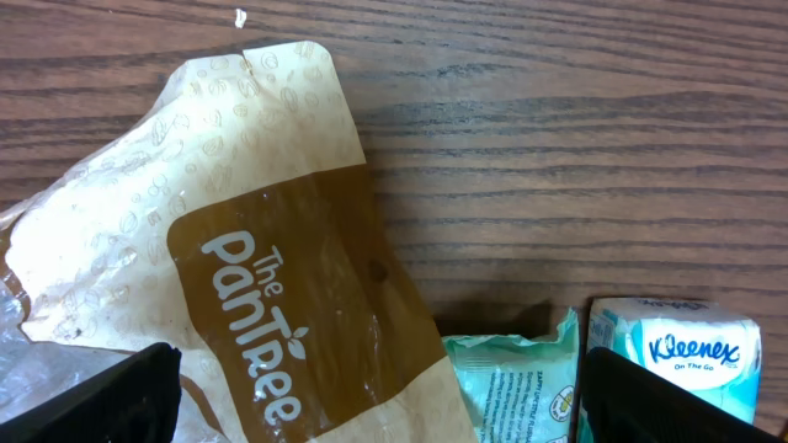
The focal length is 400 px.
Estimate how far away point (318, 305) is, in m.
0.113
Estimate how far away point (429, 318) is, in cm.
12.6
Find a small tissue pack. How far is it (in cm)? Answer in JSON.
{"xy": [693, 342], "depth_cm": 13.6}
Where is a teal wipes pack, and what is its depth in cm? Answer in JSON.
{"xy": [515, 371], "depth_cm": 13.0}
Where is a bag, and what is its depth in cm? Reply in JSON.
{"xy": [201, 245], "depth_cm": 10.7}
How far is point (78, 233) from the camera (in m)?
0.108
